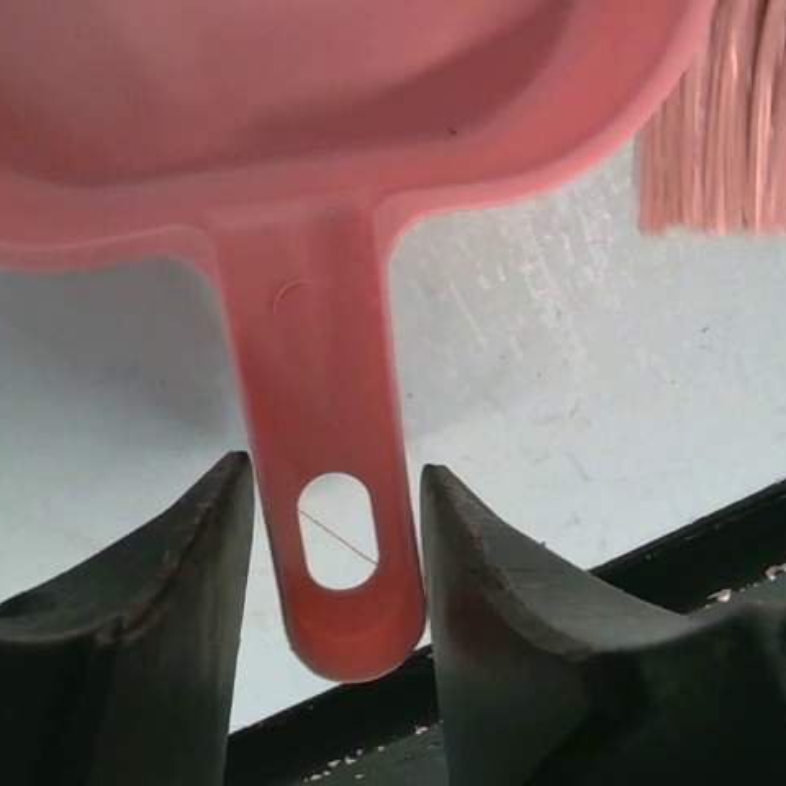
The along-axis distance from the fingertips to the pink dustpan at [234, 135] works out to 4 centimetres.
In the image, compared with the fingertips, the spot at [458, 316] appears higher.
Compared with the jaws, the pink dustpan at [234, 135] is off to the left.
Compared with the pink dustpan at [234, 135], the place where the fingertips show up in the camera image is lower.
